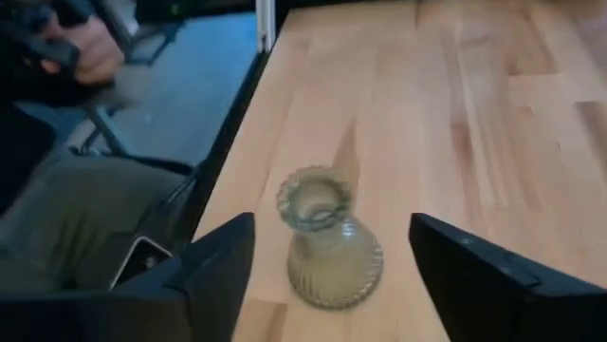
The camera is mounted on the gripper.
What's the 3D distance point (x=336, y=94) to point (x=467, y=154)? 14.3 cm
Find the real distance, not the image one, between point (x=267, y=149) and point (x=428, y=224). 22.3 cm
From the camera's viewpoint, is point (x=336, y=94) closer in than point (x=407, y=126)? no
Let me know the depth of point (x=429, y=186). 24.2 cm
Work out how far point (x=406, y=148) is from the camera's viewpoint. 26.9 cm
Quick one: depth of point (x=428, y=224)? 9.3 cm
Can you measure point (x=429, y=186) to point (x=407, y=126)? 6.7 cm
